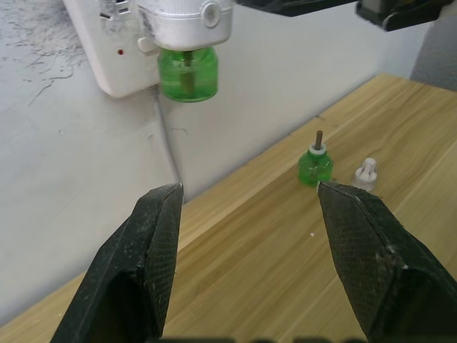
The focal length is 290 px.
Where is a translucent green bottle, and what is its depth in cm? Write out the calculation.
Position in the image: (188, 71)
Edges: (160, 76), (217, 74)
Apparent size = sqrt((217 - 160)^2 + (76 - 74)^2) = 57 px
True size ≈ 4.1 cm
Distance = focal length * true size / apparent size = 290 * 4.1 / 57 = 20.9 cm
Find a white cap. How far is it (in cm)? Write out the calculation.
Position in the image: (365, 176)
Edges: (356, 171), (376, 176)
Apparent size = sqrt((376 - 356)^2 + (176 - 171)^2) = 21 px
True size ≈ 2.5 cm
Distance = focal length * true size / apparent size = 290 * 2.5 / 21 = 34.5 cm
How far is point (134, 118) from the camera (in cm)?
27.0
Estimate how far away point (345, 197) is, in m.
0.08
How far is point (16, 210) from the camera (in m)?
0.24
